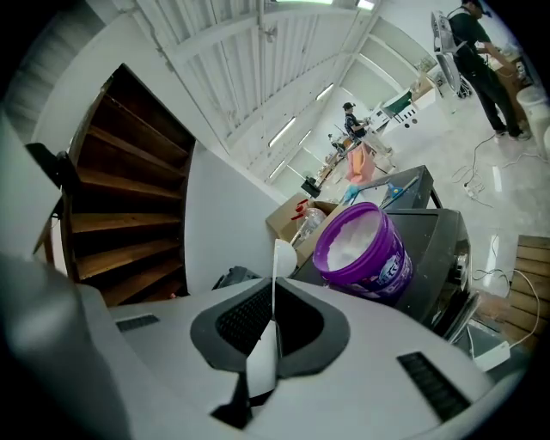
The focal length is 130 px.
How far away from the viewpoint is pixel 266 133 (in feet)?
10.064

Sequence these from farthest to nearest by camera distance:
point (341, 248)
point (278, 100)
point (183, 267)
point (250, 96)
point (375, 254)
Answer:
point (278, 100)
point (250, 96)
point (183, 267)
point (341, 248)
point (375, 254)

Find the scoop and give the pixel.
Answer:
(279, 257)

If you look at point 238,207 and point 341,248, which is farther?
point 238,207

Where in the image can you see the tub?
[365,250]

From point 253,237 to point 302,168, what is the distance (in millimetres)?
4255

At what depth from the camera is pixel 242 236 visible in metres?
1.526

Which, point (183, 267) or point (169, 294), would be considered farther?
point (183, 267)

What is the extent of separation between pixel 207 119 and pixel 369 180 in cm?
296.0

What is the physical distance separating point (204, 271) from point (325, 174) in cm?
536.7

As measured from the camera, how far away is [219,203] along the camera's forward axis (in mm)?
1491

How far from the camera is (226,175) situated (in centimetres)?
151.7

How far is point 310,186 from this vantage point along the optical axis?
5244 mm

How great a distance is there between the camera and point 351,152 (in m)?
2.710

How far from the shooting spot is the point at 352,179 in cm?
263.8

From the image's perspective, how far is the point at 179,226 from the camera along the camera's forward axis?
53.83 inches

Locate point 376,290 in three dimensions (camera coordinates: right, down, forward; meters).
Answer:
(0.182, 0.135, 0.180)

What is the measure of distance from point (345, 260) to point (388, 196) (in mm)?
870

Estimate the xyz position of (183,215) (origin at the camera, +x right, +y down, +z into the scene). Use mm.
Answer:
(-1115, -2, 1378)
